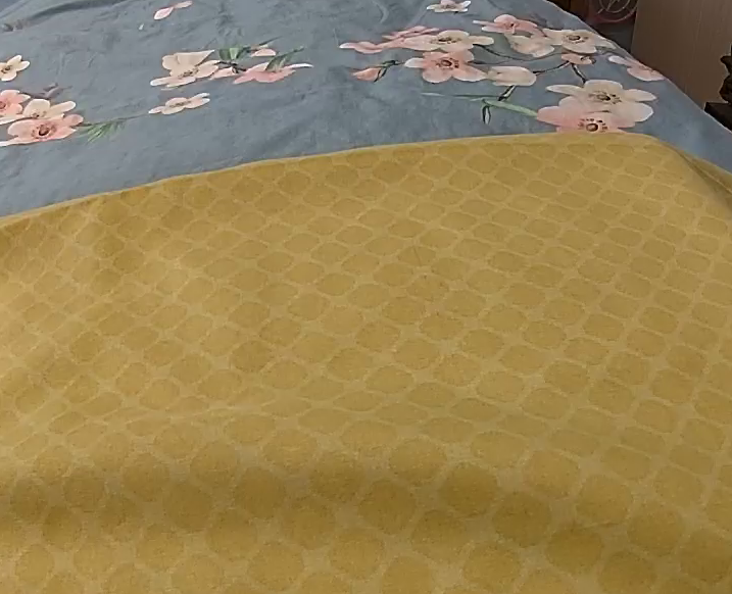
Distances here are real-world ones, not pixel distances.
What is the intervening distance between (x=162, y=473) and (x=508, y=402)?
0.080 meters

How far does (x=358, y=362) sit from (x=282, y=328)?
0.086 feet

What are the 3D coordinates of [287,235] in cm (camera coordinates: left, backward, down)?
(2.5, -20.3, -2.1)

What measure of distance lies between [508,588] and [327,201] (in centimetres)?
14.7

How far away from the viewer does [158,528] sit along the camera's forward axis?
12.3 centimetres

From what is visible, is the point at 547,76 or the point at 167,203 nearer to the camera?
the point at 167,203

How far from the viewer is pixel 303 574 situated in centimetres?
11.2

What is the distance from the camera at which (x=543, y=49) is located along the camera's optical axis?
617 millimetres

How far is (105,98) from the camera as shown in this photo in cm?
63.0

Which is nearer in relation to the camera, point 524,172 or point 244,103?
point 524,172

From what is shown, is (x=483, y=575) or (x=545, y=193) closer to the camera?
(x=483, y=575)

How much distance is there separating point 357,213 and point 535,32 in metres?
0.577

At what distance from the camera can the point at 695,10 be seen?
1.741 m

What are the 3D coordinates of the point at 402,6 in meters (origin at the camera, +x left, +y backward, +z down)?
(-0.039, -0.797, -0.404)

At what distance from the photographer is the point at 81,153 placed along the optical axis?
47.9cm

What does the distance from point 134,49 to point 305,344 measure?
78.5 centimetres

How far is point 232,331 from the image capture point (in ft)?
0.554

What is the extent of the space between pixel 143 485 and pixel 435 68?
0.517m

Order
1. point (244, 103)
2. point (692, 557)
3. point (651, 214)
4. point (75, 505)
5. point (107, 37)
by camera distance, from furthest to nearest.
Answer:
point (107, 37) → point (244, 103) → point (651, 214) → point (75, 505) → point (692, 557)

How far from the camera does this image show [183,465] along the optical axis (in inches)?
5.26

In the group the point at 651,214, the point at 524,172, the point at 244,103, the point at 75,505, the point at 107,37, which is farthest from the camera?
the point at 107,37

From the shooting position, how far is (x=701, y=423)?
0.126 metres

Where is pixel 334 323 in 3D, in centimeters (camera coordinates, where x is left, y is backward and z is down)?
(0.8, -16.6, 0.7)
